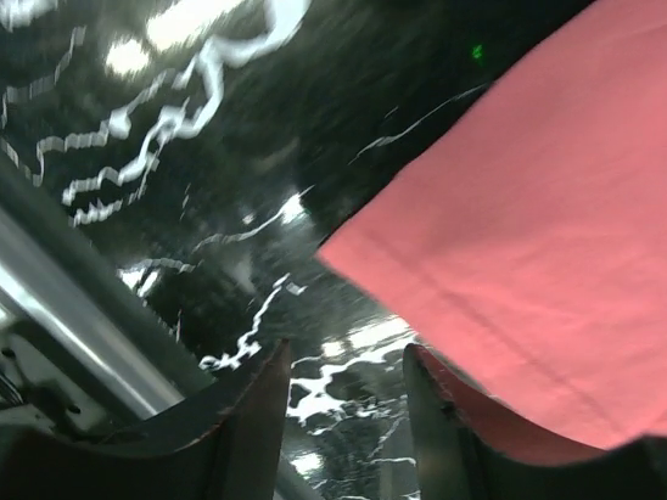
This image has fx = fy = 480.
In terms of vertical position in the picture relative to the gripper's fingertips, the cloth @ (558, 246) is further up.
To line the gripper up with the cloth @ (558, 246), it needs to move 7.8 centimetres right.
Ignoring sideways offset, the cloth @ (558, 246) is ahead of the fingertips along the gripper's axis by 4.6 centimetres.
